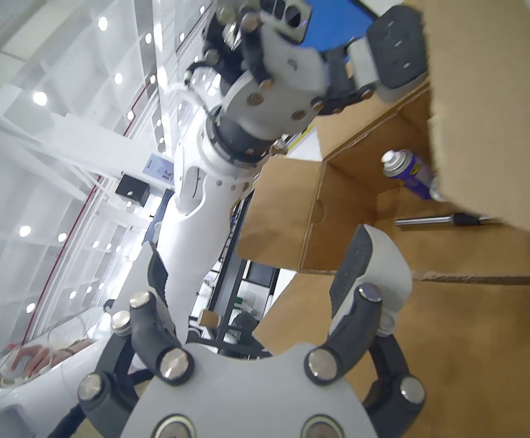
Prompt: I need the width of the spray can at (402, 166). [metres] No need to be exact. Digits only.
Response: 0.04

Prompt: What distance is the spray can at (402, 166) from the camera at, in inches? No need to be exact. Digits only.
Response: 11

